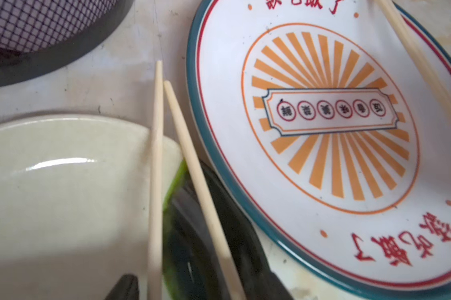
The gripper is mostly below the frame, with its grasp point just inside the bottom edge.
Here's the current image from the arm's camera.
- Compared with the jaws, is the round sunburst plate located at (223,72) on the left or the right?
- right
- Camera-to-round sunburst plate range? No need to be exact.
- 15 cm
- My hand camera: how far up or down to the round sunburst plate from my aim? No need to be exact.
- 5 cm up
